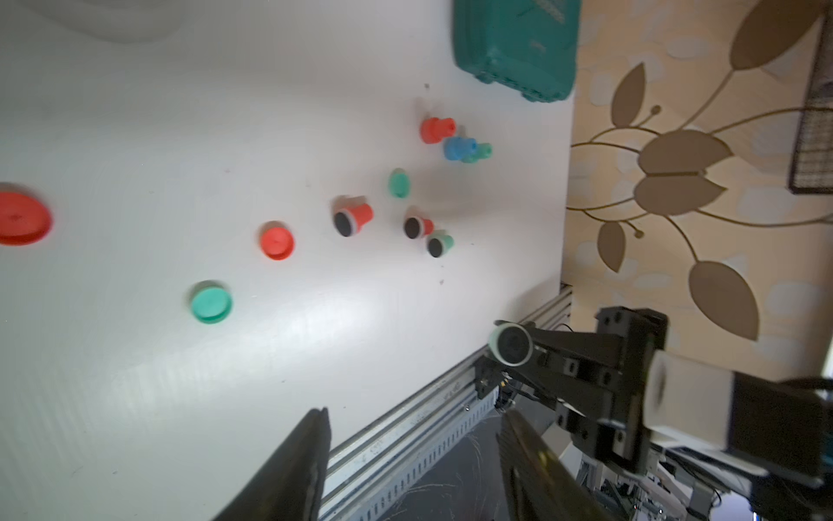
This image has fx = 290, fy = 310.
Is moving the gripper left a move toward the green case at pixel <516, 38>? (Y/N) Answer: N
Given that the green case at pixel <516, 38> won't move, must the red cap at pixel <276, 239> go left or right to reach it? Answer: right
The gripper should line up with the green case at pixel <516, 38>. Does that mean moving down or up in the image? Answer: up
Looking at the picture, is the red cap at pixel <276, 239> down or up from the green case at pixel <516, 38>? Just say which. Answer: down
